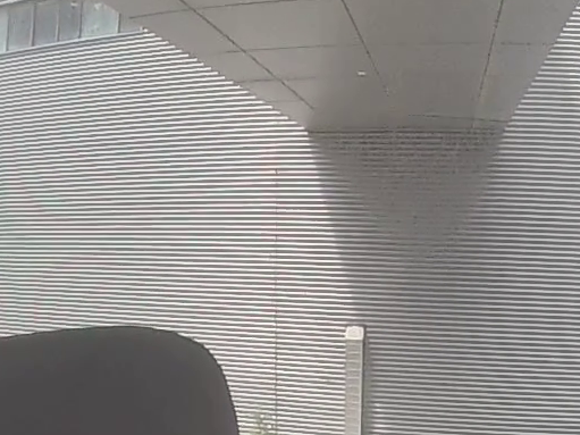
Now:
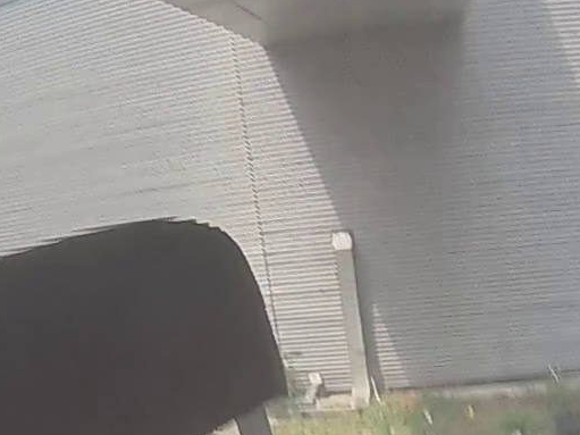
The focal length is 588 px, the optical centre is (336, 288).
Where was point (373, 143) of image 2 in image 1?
[396, 241]
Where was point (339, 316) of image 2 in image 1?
[341, 408]
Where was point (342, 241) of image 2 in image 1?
[354, 333]
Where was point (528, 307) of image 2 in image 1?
[532, 428]
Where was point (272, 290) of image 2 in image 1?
[278, 373]
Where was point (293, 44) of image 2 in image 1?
[334, 132]
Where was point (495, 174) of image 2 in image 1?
[516, 289]
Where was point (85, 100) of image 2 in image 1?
[116, 153]
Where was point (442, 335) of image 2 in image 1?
out of view
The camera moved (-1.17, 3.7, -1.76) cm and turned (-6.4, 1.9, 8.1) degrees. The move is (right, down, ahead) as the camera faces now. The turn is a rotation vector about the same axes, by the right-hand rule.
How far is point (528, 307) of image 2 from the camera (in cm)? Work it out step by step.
Match in image 1: (532, 428)
Lens distortion: too large to triangulate
Depth ≈ 78.4 cm
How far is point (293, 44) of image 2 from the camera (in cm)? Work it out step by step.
Match in image 1: (334, 132)
Lens distortion: too large to triangulate
Depth ≈ 73.2 cm
